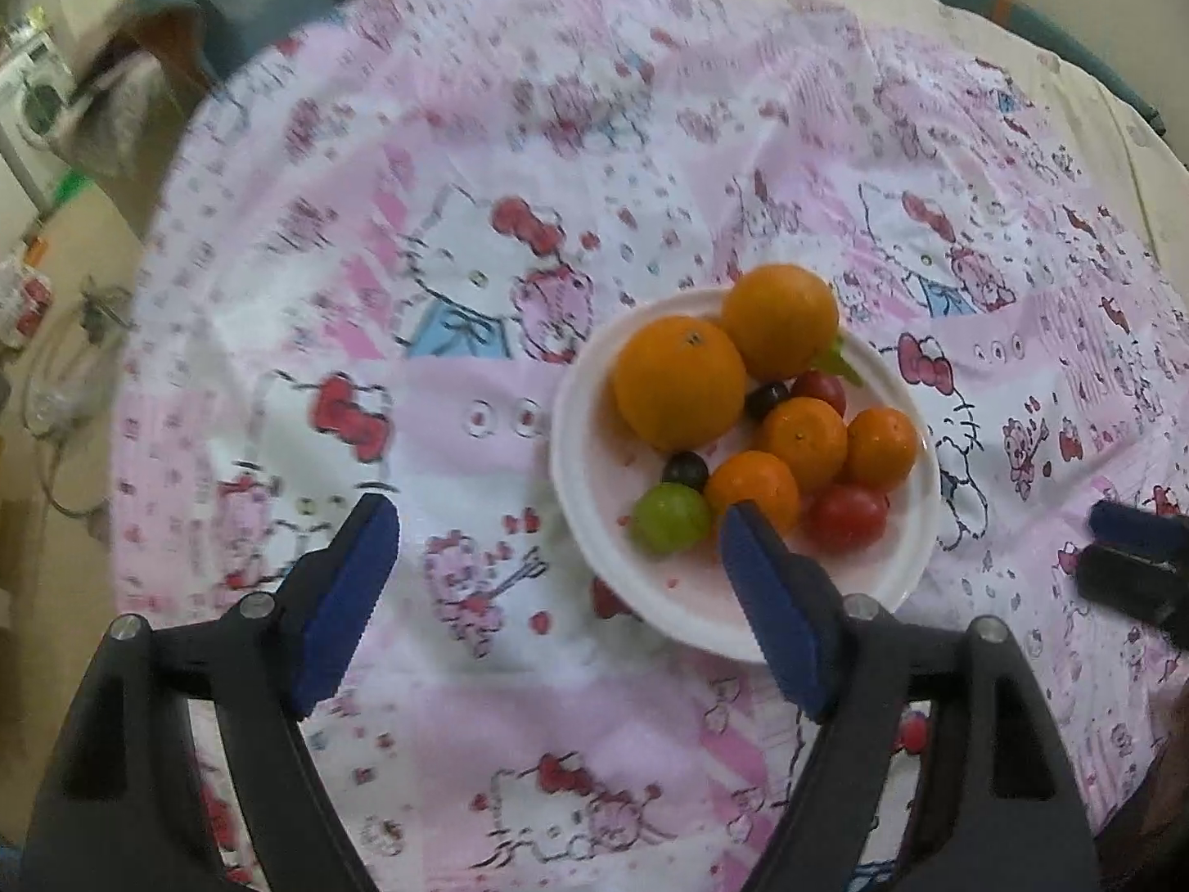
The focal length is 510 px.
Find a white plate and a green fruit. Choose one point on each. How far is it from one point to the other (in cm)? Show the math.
White plate: pixel (601, 466), depth ≈ 22.6 cm
Green fruit: pixel (674, 517), depth ≈ 19.7 cm
Difference across the image ≈ 3.3 cm
Depth difference = 22.6 − 19.7 = 2.9 cm
Total distance = √(difference across the image² + depth difference²) = √(3.3² + 2.9²) = 4.4 cm
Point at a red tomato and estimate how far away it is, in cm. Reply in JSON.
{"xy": [847, 517], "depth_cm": 19.2}
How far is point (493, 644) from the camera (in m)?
0.18
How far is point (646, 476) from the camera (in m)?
0.23
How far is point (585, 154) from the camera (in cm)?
34.5
